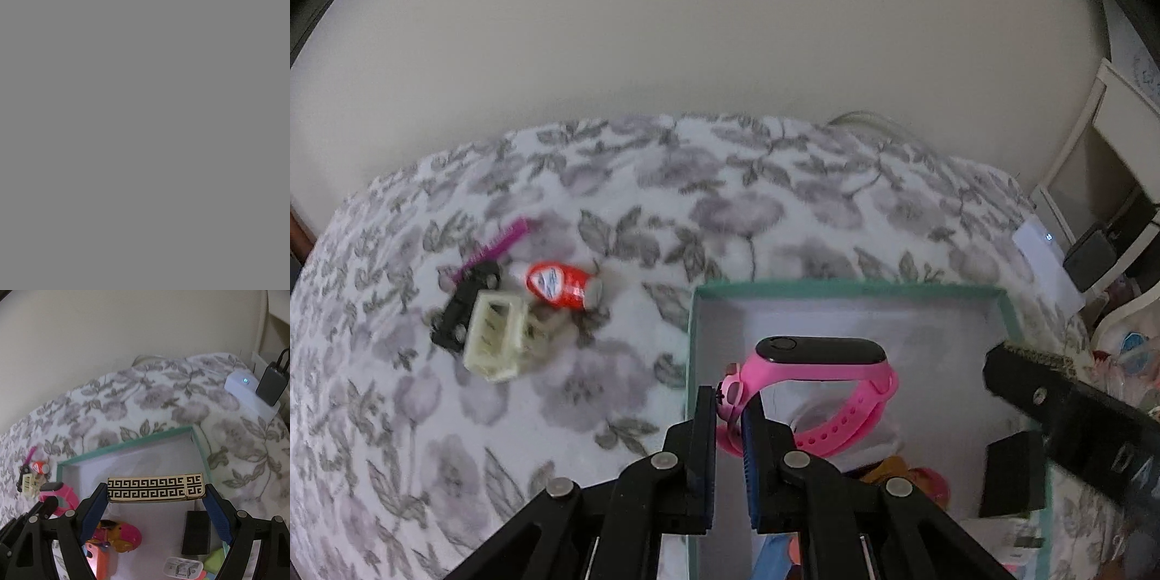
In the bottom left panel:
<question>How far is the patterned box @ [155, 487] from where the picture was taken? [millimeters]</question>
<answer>104 millimeters.</answer>
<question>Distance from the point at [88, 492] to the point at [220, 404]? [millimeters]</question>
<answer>270 millimeters.</answer>
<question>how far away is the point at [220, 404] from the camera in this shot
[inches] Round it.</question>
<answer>9 inches.</answer>
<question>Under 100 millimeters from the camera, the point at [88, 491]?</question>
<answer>No.</answer>
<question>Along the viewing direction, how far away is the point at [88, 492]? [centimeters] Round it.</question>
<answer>20 centimeters.</answer>
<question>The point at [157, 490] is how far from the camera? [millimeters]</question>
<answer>102 millimeters.</answer>
